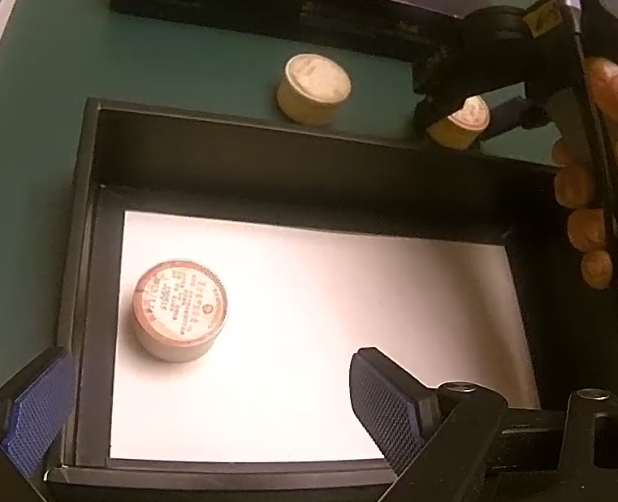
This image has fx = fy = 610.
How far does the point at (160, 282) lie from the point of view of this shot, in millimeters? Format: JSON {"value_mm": 246}
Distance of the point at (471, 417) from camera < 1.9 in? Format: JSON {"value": false}
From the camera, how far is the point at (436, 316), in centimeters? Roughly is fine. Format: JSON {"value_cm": 31}
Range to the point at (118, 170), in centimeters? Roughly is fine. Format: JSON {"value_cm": 28}
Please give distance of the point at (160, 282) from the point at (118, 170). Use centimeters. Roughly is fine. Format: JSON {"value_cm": 7}
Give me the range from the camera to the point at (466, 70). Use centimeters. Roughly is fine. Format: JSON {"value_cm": 29}
